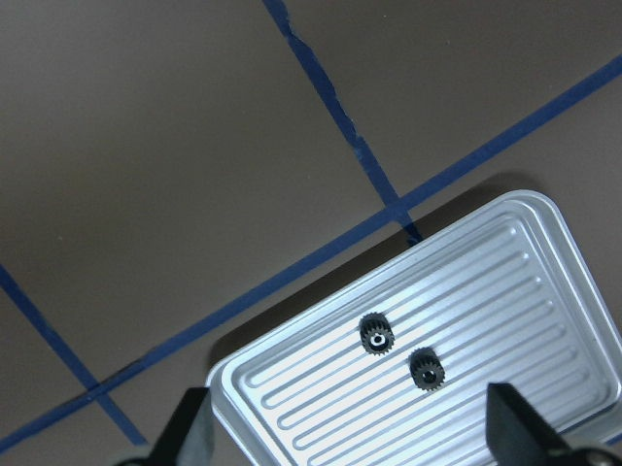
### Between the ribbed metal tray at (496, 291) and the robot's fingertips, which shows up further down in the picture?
The robot's fingertips.

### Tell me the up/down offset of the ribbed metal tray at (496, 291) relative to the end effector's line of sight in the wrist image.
0.007 metres up.

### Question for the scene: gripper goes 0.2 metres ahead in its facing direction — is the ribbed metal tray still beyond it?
Nope.

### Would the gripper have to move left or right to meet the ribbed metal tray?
Right.

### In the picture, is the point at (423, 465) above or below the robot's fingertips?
Below.

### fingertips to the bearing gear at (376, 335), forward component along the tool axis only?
0.131 metres.

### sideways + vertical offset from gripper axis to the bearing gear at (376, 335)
0.029 metres right and 0.020 metres down.

